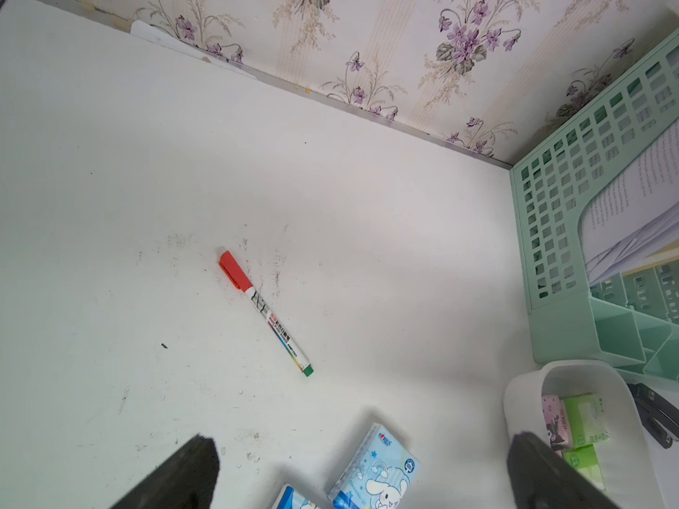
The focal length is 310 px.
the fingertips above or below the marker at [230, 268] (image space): Below.
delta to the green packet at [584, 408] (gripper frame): 27cm to the right, 22cm down and 21cm forward.
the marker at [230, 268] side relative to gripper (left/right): Left.
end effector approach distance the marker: 22cm.
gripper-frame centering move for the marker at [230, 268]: 13cm to the left and 5cm down.
